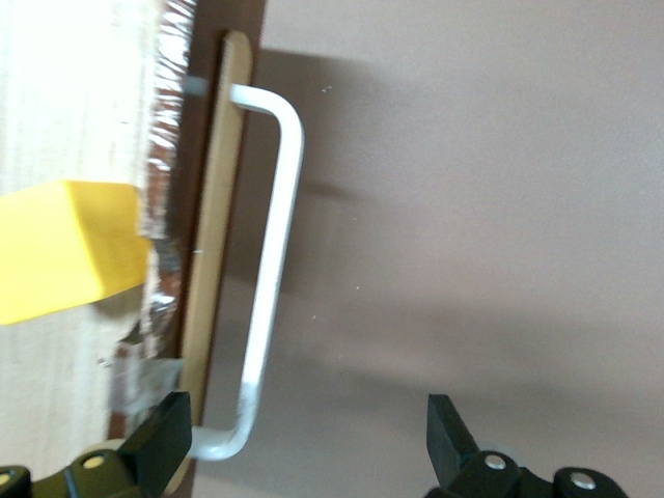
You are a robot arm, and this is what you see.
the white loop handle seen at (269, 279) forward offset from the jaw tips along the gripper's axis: 1.3 cm
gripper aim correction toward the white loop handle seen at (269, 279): 1.8 cm left, 5.0 cm up
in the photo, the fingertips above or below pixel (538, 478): above
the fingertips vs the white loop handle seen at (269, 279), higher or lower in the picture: lower
